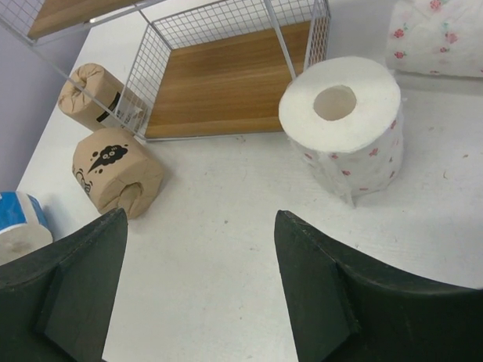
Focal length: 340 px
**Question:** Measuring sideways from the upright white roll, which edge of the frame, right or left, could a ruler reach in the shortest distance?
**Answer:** right

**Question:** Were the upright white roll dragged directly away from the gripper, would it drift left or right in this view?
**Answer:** right

